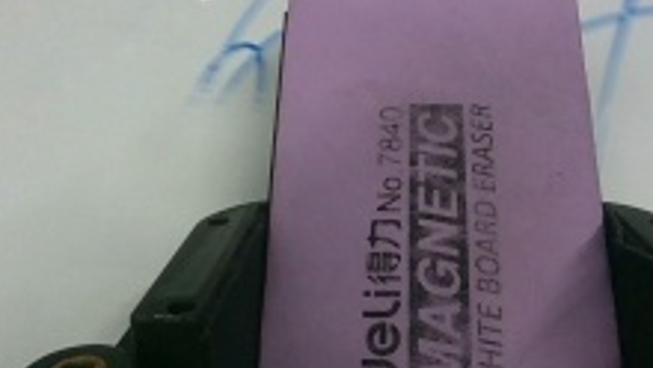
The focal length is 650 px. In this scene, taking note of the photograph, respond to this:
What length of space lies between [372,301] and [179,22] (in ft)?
0.315

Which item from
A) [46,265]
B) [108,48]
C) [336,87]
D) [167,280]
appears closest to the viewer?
[167,280]

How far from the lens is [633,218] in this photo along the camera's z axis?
0.279ft

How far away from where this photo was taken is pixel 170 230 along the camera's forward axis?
13.0 cm

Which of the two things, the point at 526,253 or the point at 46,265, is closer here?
the point at 526,253

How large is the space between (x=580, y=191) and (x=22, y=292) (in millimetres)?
104

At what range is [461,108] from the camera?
0.094 m

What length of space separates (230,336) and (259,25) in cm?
9.4

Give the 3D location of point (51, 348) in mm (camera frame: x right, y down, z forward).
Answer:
(-51, 31, 122)

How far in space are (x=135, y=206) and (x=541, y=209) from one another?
3.25 inches

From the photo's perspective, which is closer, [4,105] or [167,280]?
[167,280]

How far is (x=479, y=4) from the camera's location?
102mm

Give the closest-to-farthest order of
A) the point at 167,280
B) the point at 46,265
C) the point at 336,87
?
1. the point at 167,280
2. the point at 336,87
3. the point at 46,265

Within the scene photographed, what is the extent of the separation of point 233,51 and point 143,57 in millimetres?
20

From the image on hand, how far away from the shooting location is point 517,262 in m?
0.083

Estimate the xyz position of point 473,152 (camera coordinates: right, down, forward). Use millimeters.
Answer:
(21, -4, 91)

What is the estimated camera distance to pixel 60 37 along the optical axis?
154mm

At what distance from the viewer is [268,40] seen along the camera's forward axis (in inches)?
5.86

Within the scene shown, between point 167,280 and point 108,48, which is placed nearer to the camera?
point 167,280

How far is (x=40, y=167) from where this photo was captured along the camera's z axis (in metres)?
0.139

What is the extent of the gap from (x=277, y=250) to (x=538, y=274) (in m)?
0.035

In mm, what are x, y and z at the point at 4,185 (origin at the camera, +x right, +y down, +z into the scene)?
(-66, 1, 138)

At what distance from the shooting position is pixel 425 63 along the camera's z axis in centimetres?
9.8
